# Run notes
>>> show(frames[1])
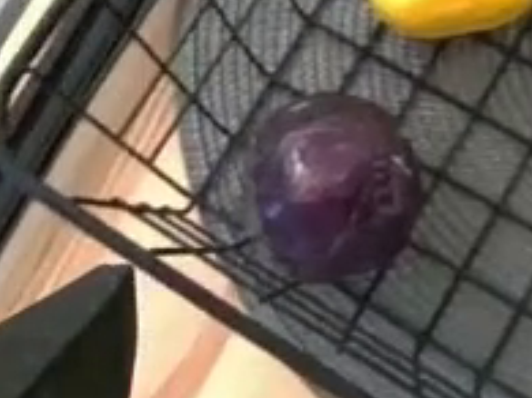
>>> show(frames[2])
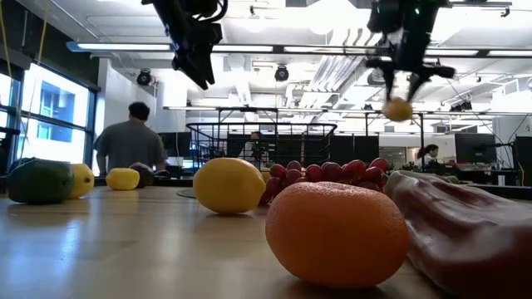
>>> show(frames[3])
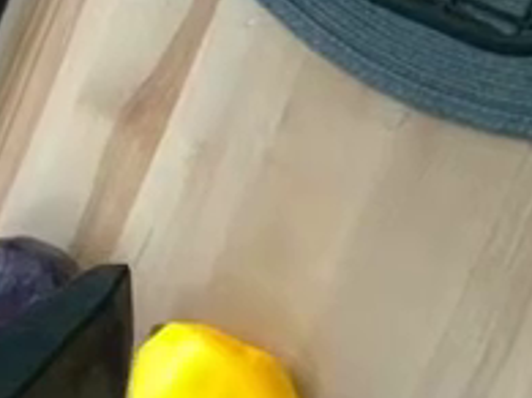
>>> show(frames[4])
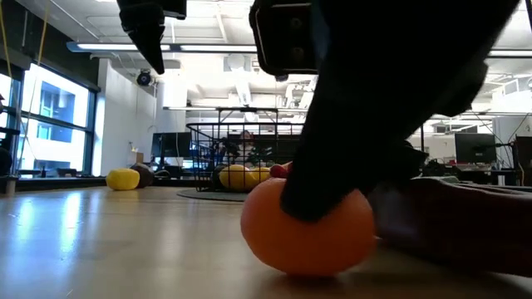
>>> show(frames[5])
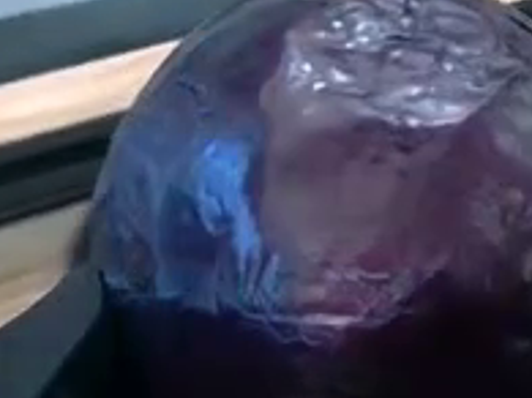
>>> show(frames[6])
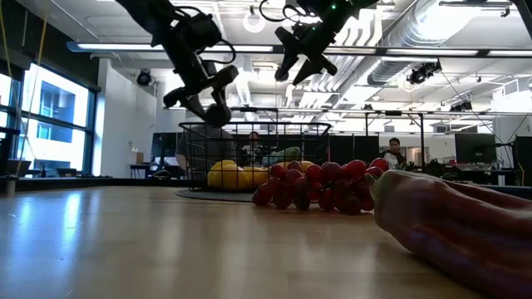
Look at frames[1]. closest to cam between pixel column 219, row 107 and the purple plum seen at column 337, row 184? the purple plum seen at column 337, row 184
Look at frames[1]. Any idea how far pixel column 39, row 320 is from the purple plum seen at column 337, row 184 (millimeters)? approx. 205 mm
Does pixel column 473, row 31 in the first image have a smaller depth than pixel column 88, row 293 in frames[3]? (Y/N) N
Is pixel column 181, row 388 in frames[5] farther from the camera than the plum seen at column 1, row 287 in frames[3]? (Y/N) N
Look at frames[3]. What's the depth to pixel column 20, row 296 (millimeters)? approx. 329 mm
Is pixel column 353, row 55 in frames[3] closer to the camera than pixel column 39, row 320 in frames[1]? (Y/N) N
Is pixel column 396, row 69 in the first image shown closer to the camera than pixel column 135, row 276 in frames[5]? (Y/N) N
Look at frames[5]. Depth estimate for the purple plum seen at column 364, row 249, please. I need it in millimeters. approx. 78 mm
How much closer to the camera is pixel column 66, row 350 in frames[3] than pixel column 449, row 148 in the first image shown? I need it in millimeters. 262 mm
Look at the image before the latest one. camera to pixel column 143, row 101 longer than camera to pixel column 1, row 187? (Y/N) N
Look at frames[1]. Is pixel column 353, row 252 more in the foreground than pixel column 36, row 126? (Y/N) Y
